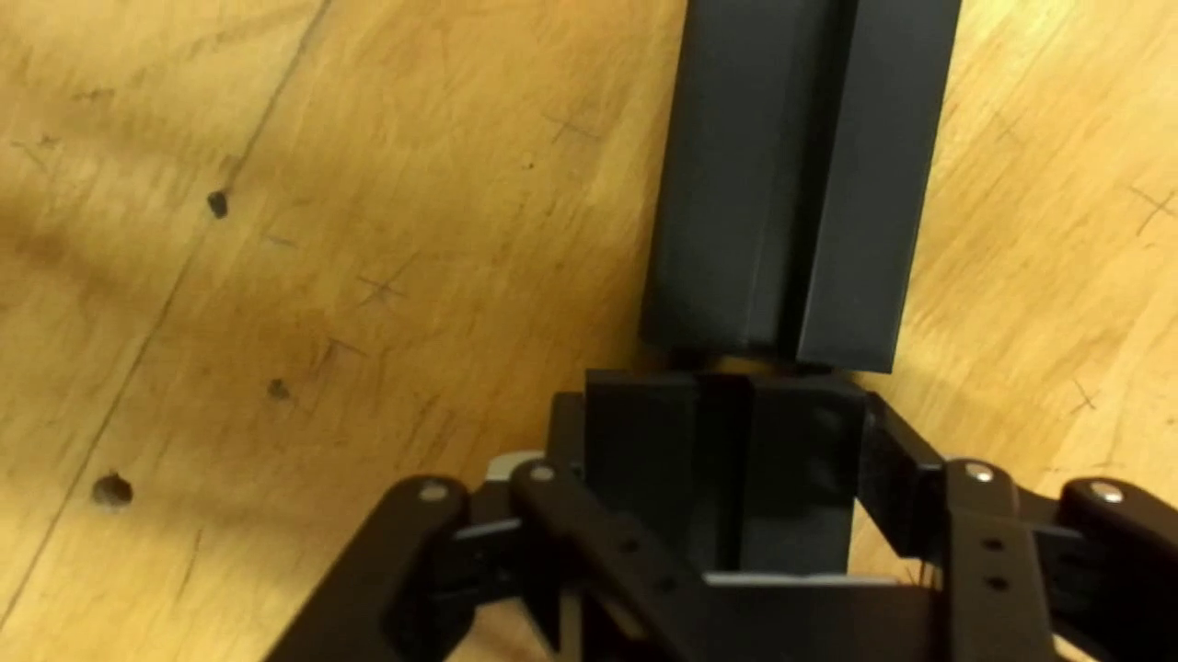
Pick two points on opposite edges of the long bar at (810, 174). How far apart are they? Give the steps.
Physical size ≈ 6.7 cm
Endpoints: (666, 153), (925, 191)
Size in pixels = √((925 - 666)² + (191 - 153)²) = 262 px
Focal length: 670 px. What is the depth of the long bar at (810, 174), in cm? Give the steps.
Depth = focal length · physical size / size in pixels = 670 · 6.7 / 262 = 17.1 cm
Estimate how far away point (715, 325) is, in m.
0.174
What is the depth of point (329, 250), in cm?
16.7
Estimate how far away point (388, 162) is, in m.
0.166
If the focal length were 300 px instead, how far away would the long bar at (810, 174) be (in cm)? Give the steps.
Depth = focal length · physical size / size in pixels = 300 · 6.7 / 262 = 7.7 cm
